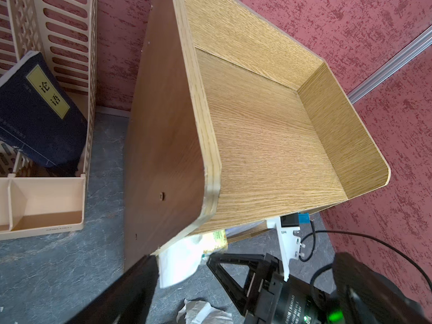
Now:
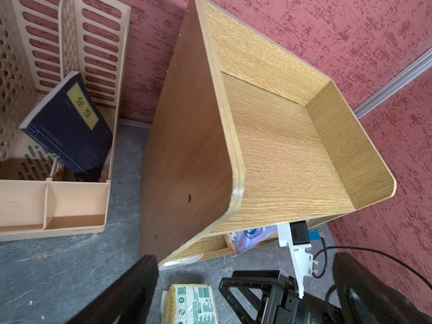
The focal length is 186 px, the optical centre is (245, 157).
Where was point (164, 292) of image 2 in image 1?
hidden
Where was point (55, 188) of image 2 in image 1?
[21, 185]
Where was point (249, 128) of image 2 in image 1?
[235, 114]
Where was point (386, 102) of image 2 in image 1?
[379, 87]
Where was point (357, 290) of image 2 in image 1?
on the gripper
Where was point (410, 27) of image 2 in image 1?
[407, 5]
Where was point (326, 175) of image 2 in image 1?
[318, 164]
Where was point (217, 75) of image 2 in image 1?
[190, 49]
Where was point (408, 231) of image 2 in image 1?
[397, 216]
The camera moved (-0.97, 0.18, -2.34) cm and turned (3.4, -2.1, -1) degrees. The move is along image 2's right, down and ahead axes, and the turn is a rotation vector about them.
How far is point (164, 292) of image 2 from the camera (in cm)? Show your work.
In image 1: hidden, so can't triangulate
Depth: about 39.5 cm
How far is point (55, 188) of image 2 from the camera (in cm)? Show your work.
In image 1: (21, 185)
Lens distortion: small
With the camera's turn undone = (21, 185) rotated by (-3.4, 2.1, 1) degrees = (34, 191)
Shift in x = 34 - 55 = -21 px
Pixels from centre = 34 - 245 = -211 px
Depth = (focal length * move right - pixels from centre * move ahead) / shift = (186 * (-0.97) - (-211) * (-2.34)) / (-21) = (-180.42 - 493.74) / (-21) = -674.16 / (-21) = 32.1 cm
